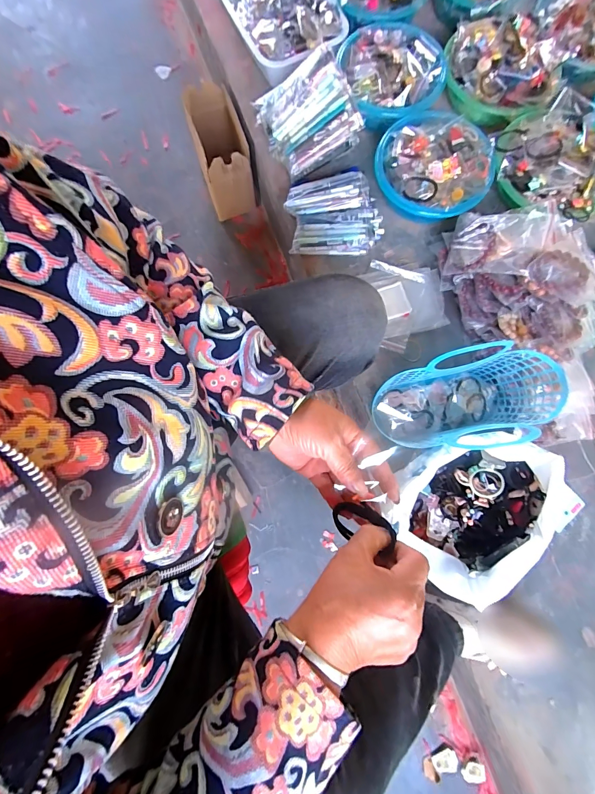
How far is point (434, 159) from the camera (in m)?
0.641
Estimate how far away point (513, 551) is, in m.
0.493
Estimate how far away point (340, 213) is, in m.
0.659
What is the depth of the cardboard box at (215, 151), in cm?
86.7
